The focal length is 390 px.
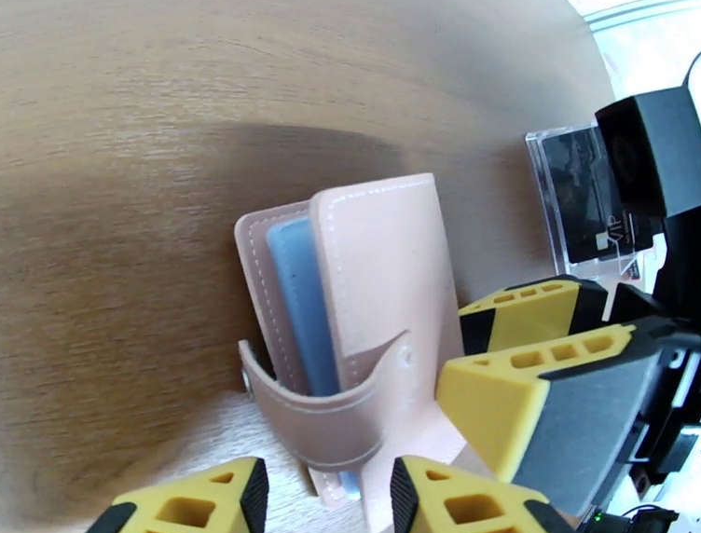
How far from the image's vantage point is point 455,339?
0.126 m

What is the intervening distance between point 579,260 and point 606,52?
0.542m

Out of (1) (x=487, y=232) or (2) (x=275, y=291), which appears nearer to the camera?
(2) (x=275, y=291)

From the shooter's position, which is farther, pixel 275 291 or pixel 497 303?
pixel 497 303

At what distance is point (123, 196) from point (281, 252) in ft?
0.153

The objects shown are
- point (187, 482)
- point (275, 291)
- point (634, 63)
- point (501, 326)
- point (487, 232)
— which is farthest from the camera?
point (634, 63)

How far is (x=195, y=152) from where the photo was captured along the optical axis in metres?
0.103

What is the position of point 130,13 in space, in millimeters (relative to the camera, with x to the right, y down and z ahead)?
(-69, -81, 88)

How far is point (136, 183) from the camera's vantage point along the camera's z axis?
0.093 meters

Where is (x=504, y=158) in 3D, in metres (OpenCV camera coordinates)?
(0.085, -0.059, 0.198)

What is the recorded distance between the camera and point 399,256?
10.5 cm

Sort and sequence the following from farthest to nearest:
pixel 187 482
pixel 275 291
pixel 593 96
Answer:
1. pixel 593 96
2. pixel 275 291
3. pixel 187 482

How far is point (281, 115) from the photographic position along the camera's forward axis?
0.395 feet

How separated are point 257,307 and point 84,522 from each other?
8.9 cm

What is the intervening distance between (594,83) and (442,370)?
0.445 m

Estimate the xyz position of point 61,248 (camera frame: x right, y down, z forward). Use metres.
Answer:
(-0.074, -0.005, 0.081)

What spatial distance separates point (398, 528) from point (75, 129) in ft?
0.438

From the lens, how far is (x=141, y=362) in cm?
9.2

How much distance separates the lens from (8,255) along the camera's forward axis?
0.071 meters

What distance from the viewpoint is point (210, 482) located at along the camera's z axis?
0.070 m

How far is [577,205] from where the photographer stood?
218mm

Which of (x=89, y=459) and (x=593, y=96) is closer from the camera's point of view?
(x=89, y=459)

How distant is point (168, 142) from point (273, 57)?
1.92 inches
